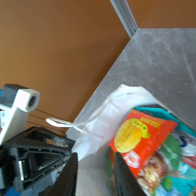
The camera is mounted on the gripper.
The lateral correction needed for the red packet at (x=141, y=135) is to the right.
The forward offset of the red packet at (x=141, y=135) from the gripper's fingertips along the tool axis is 7 cm.
